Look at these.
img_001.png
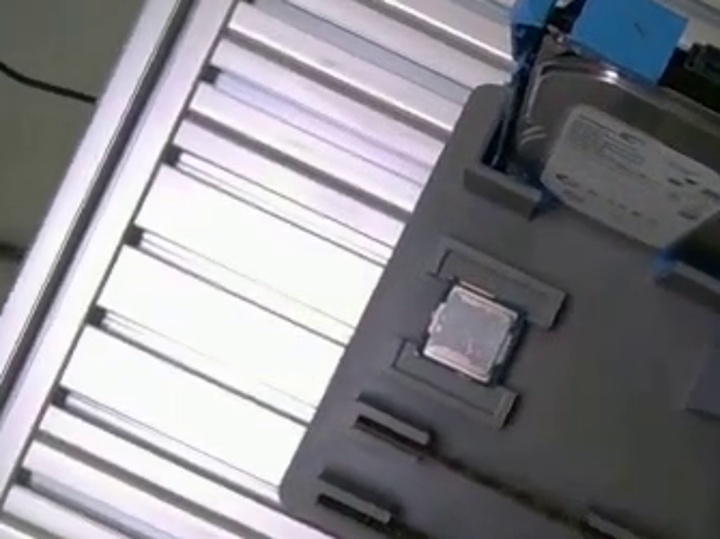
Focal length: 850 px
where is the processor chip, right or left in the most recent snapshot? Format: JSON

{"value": "right"}

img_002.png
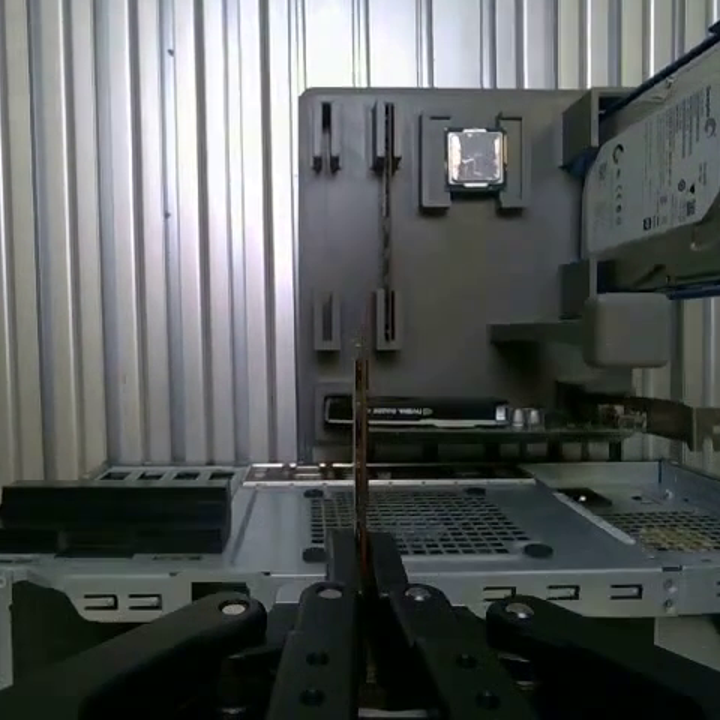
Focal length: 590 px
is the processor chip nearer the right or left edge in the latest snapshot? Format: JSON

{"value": "right"}

